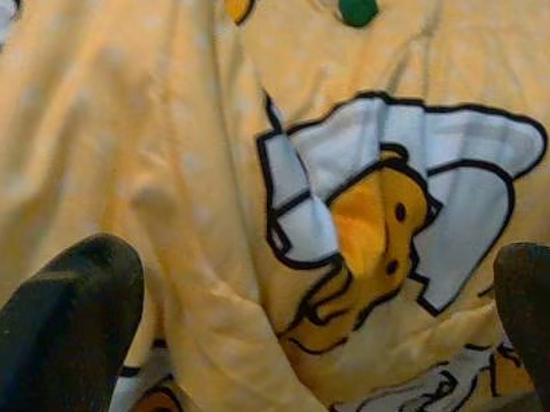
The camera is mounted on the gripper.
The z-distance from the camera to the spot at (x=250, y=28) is 38.4 centimeters.
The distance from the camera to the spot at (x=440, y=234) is 37.9 centimeters.
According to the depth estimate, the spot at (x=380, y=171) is 34.5 centimeters from the camera.
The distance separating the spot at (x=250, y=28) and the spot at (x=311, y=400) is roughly 25.5 centimeters.
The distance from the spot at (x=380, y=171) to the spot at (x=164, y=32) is 15.5 centimeters.
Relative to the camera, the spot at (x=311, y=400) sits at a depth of 34.2 centimeters.
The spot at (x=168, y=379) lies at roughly 31.9 centimeters from the camera.
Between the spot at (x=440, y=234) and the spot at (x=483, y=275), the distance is 6.8 centimeters.
